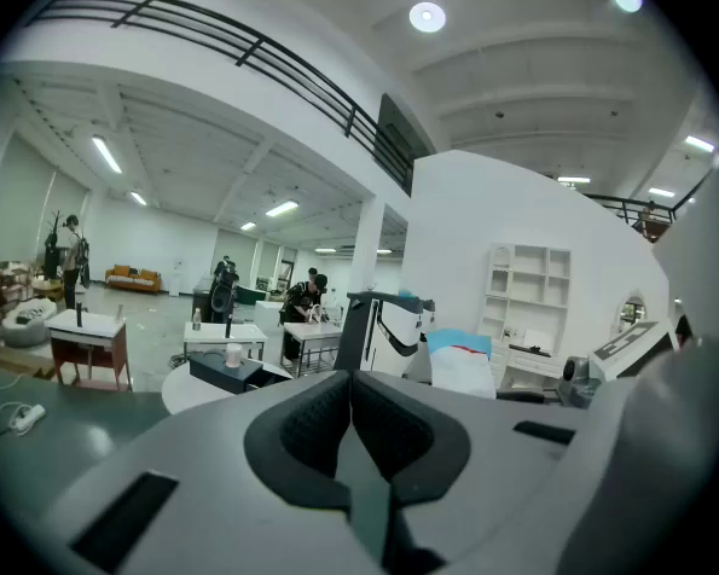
- What's the camera depth reading for pixel (351, 112) in feet?
= 6.6
- What's the camera depth reading for pixel (283, 128) in feet?
= 4.2
- What's the camera depth reading for pixel (341, 257) in feet?
= 24.0
- What's the camera depth reading for pixel (216, 175) in feet?
= 7.9
- What's the camera depth reading for pixel (376, 243) in feet?
= 8.3
